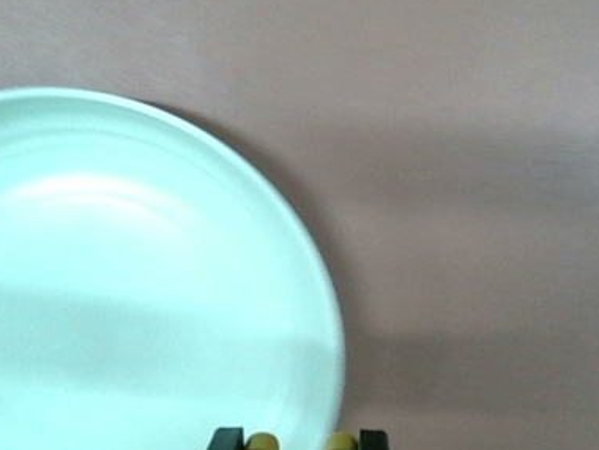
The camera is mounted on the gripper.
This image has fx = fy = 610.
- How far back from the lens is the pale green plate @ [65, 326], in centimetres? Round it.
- 25 centimetres.
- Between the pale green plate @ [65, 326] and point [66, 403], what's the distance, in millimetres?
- 34 millimetres.
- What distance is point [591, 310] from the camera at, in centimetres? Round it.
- 25 centimetres.
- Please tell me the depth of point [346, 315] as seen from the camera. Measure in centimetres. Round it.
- 25 centimetres.
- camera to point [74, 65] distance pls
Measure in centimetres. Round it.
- 24 centimetres.
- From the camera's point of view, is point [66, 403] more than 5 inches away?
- Yes.
